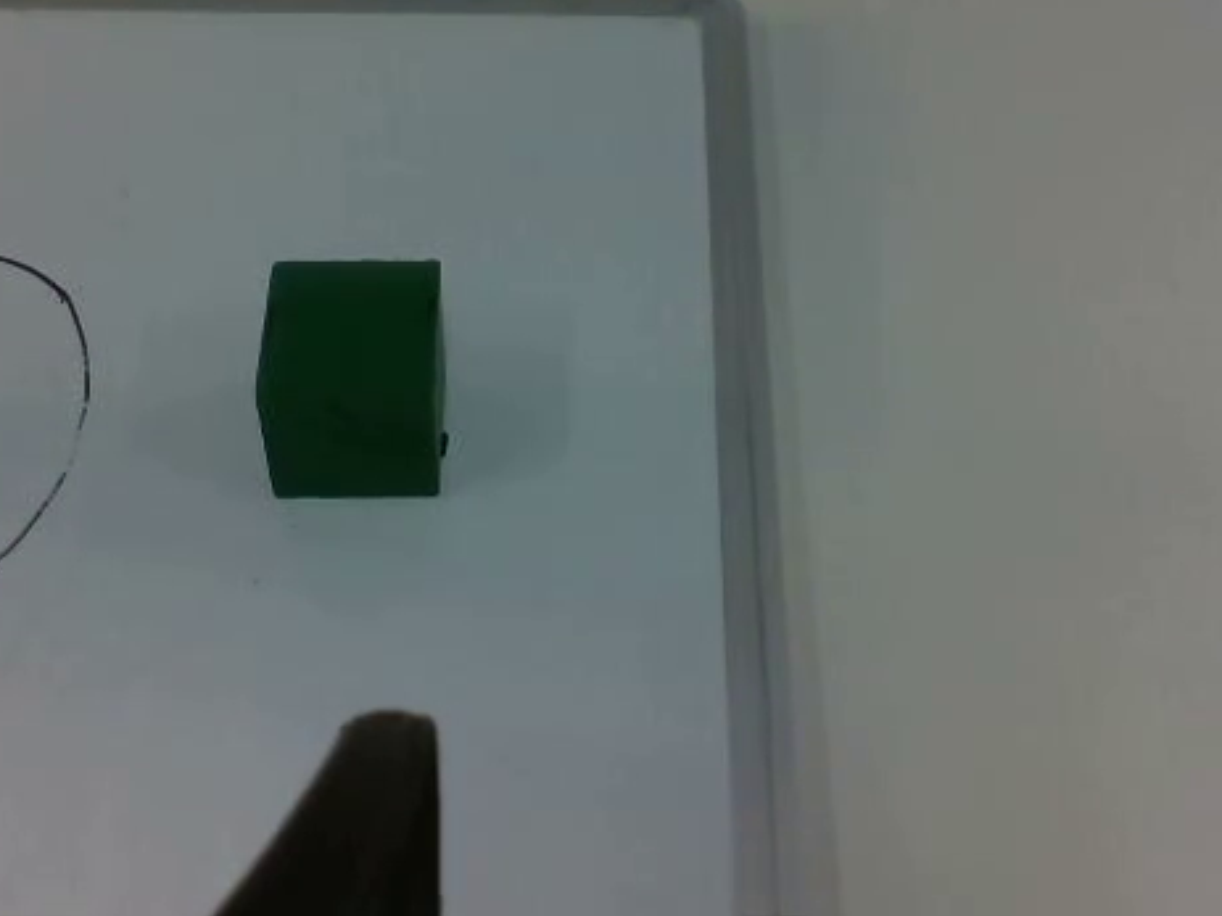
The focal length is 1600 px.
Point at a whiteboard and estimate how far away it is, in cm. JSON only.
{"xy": [83, 735], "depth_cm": 42.6}
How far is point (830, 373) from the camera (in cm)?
50.4
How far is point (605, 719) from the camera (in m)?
0.423
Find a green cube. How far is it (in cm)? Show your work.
Position in the image: (354, 339)
Edges: (349, 262), (349, 494)
Span in the image = 494 - 262 = 232 px
Actual span ≈ 6.8 cm
Distance = focal length · actual span / span in the image = 1600 · 6.8 / 232 = 46.9 cm
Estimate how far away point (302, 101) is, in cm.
59.5
